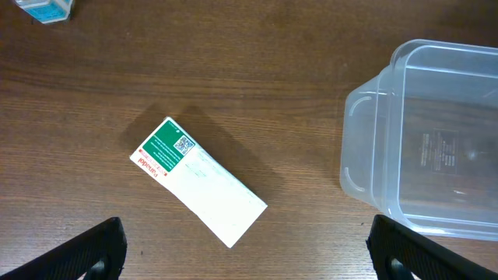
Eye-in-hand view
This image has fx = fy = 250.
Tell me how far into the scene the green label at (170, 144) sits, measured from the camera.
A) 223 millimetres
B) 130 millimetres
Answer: A
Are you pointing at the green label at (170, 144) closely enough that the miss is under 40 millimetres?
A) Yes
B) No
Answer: B
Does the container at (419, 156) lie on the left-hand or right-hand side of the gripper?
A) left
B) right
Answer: B
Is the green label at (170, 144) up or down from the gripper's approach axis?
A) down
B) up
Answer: A
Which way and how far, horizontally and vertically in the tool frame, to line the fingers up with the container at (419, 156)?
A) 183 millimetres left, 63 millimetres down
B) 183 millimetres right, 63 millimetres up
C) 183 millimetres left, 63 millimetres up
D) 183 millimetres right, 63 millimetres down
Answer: D
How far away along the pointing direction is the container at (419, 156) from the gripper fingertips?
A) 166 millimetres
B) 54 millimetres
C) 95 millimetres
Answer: A
